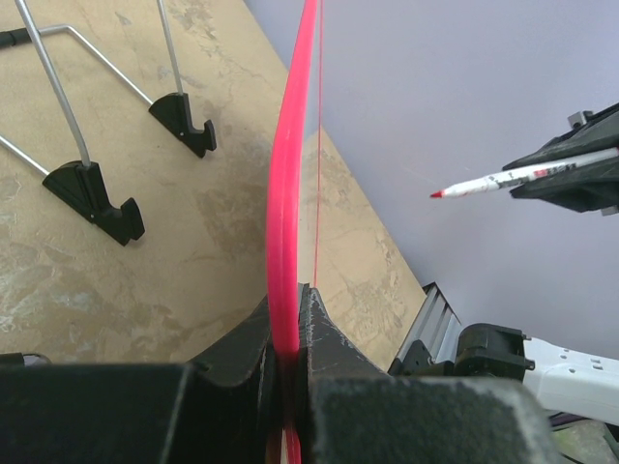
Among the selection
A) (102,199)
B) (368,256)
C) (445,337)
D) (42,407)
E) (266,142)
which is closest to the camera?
(42,407)

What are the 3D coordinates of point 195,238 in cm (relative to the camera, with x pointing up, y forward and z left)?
(-0.3, 35.5, 11.3)

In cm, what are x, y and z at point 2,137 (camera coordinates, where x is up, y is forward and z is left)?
(6.9, 26.2, 22.0)

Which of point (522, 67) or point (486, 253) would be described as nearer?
point (522, 67)

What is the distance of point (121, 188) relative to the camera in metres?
0.320

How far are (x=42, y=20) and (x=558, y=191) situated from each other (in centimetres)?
45.3

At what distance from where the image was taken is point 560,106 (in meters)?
0.564

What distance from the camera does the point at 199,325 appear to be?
0.313m

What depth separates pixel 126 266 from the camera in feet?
0.951

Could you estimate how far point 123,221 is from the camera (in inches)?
11.19

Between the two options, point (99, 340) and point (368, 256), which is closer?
point (99, 340)

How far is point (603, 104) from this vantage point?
54.1 centimetres

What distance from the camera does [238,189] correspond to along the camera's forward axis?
1.432ft

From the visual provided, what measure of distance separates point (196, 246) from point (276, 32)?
56.5 centimetres

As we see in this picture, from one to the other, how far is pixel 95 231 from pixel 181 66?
0.915ft

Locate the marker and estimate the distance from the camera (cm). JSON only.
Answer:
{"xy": [522, 177], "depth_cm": 23.4}

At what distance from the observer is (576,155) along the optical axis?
0.778ft

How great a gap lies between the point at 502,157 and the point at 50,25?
0.620 m
